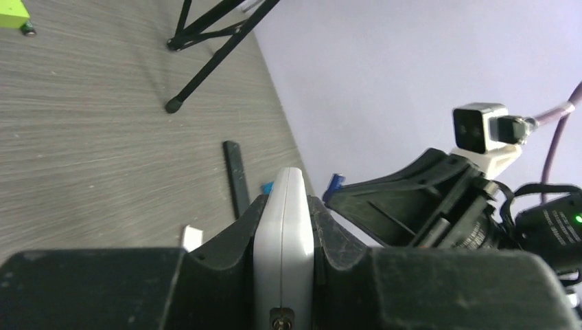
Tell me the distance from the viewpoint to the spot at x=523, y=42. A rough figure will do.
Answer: ~0.64 metres
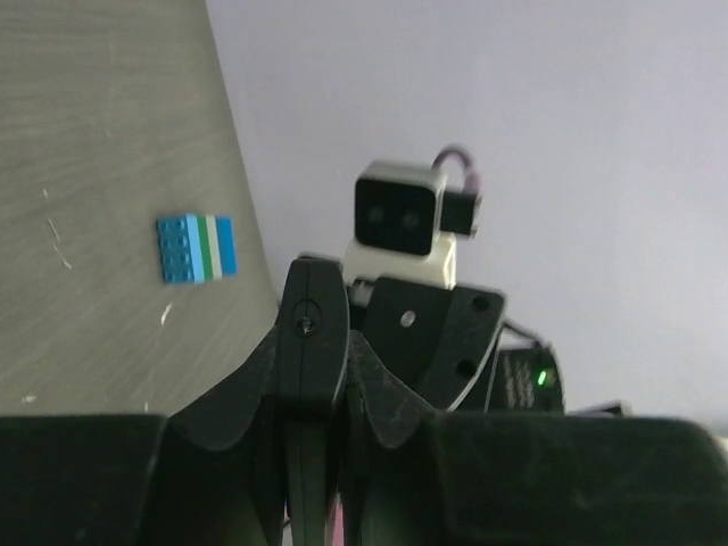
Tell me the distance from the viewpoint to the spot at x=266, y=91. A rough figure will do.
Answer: ~0.66 metres
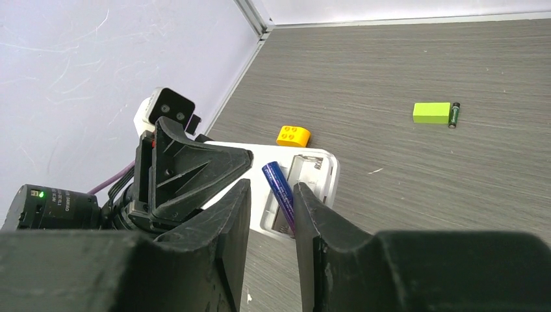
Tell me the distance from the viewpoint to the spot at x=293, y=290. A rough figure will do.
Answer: ~0.43 metres
